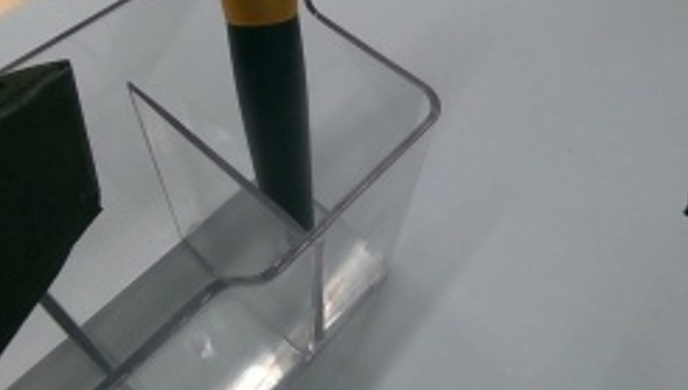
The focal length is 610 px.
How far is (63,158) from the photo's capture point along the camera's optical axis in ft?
0.269

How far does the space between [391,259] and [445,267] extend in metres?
0.020

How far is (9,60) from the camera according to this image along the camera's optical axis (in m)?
0.248

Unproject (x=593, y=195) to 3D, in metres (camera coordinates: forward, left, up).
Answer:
(0.228, -0.094, 0.000)

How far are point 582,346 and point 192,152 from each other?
13.9 cm

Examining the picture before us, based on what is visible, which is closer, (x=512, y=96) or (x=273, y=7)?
(x=273, y=7)

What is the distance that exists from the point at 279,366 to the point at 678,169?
170 mm

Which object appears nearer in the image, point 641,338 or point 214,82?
point 214,82

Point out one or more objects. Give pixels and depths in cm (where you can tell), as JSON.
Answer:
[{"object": "brush", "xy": [265, 18], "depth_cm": 12.8}, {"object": "clear organizer", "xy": [228, 270]}]

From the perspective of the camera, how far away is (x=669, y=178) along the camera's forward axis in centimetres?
23.4

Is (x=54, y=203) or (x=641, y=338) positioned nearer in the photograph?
(x=54, y=203)

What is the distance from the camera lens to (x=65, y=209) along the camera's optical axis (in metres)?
0.084

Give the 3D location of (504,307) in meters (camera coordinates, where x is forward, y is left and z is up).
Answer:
(0.204, -0.053, -0.037)

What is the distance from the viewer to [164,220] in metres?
0.206

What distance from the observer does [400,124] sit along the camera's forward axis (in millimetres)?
144

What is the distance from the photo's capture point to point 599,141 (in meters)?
0.241

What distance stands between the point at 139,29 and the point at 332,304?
0.086 metres

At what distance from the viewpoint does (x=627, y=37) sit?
0.897 feet
